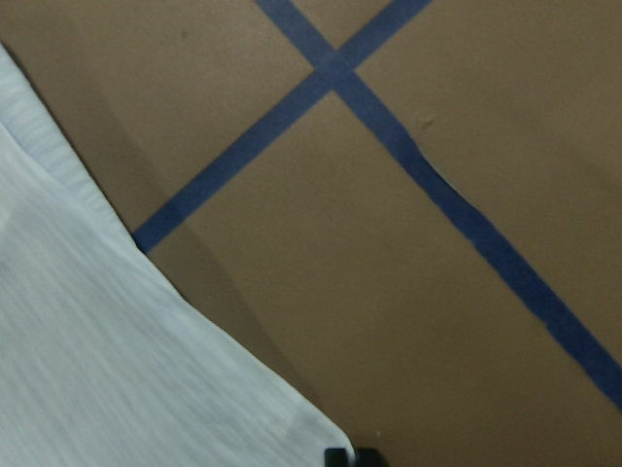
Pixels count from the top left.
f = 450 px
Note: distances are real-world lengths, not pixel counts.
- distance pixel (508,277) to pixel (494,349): 1.0 inches.
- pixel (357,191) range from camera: 6.5 inches.
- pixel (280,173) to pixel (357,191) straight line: 1.2 inches.
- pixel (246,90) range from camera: 6.9 inches.
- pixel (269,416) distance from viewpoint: 6.4 inches.
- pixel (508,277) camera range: 6.1 inches.
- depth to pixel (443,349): 6.2 inches.
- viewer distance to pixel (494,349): 6.1 inches.
